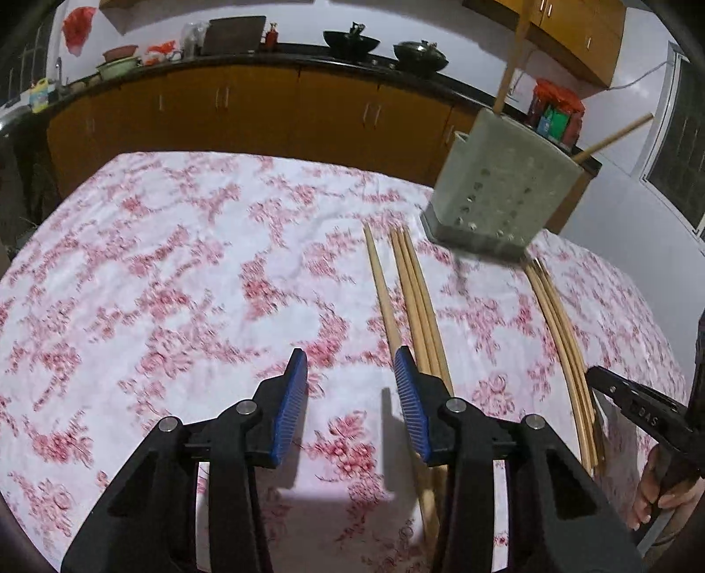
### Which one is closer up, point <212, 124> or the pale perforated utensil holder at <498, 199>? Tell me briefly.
Closer: the pale perforated utensil holder at <498, 199>

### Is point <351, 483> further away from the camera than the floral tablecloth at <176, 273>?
No

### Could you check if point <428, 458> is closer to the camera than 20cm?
Yes

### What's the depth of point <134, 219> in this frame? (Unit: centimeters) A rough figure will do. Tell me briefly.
20cm, roughly.

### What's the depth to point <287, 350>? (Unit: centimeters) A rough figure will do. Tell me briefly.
Somewhere near 16cm.

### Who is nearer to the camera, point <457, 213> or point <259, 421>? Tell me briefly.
Point <259, 421>, I think.

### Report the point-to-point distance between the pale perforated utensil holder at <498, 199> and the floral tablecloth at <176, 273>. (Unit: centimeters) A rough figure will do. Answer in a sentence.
That's roughly 29cm.

